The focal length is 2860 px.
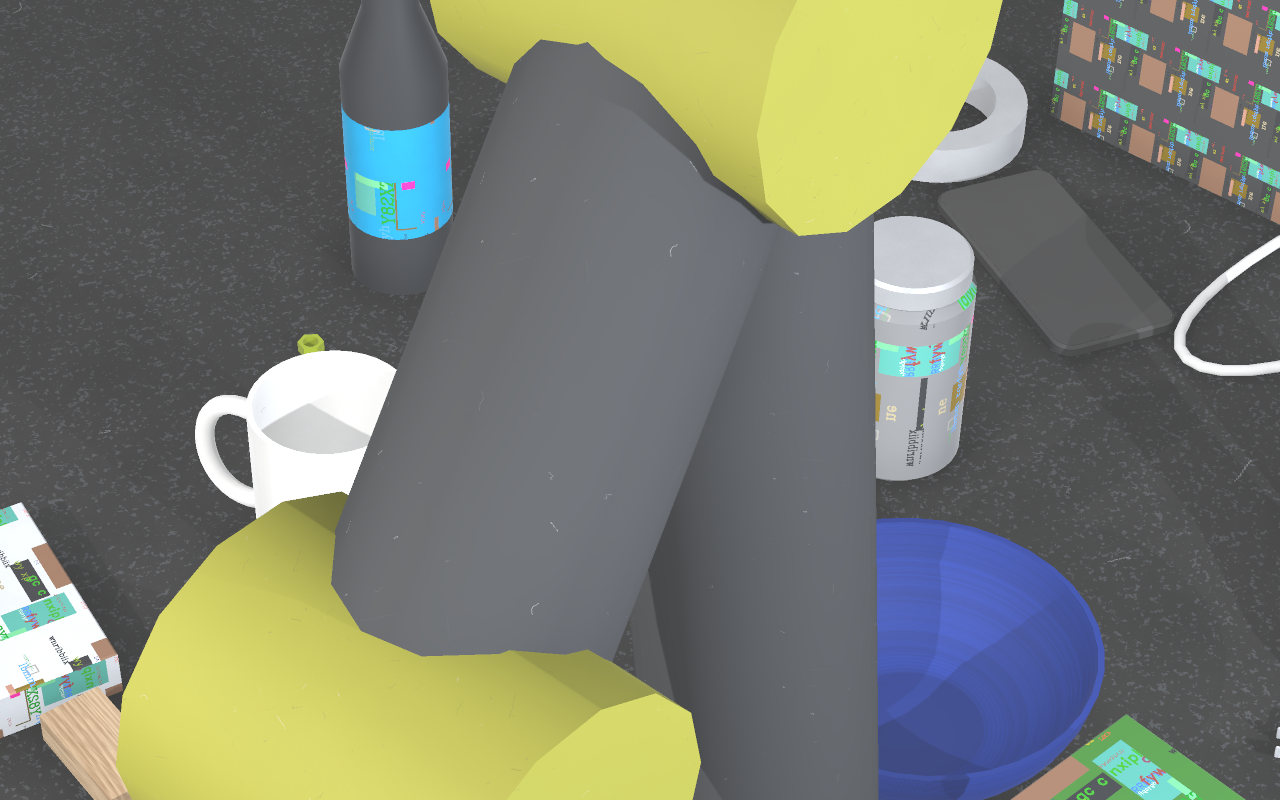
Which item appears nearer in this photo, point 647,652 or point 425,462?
point 425,462

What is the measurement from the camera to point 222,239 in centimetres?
168.3

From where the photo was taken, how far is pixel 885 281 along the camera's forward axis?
144.7 cm

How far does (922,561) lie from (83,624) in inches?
16.35

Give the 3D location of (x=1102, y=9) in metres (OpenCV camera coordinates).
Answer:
(0.278, -0.235, 1.721)

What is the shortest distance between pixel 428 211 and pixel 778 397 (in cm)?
79.2

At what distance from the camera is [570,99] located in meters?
0.749

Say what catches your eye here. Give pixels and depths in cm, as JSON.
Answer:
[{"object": "jar", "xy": [920, 343], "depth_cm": 146.0}, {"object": "phone", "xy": [1055, 263], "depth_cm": 166.3}]

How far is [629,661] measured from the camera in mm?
1424

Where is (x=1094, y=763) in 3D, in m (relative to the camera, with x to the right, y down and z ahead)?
(0.182, 0.145, 1.141)

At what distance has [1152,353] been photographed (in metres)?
1.615

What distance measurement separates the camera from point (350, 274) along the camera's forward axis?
166.0cm

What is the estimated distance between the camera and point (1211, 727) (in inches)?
54.93

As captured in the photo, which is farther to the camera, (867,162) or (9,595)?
(9,595)

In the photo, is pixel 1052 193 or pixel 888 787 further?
pixel 1052 193

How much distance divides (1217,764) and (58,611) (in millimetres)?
570

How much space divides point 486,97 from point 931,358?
1.463 ft

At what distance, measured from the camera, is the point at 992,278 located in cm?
166.5
